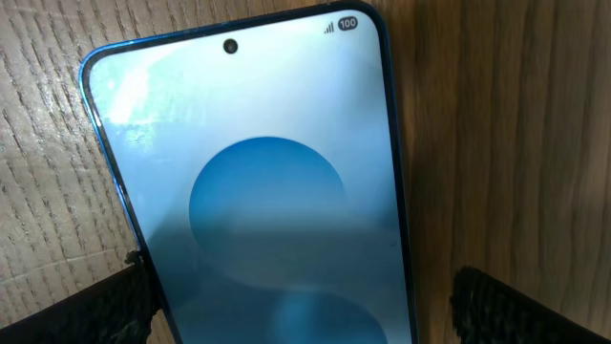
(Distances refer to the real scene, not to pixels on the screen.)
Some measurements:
Euclidean distance the point at (260,14) to the point at (534,206): 0.103 m.
sensor-to-point at (260,14) distance: 0.079 m.
nearer of the point at (534,206) and the point at (519,306): The point at (519,306).
the point at (8,267) camera distance: 0.091 m.
the point at (583,224) z-depth: 0.104 m.
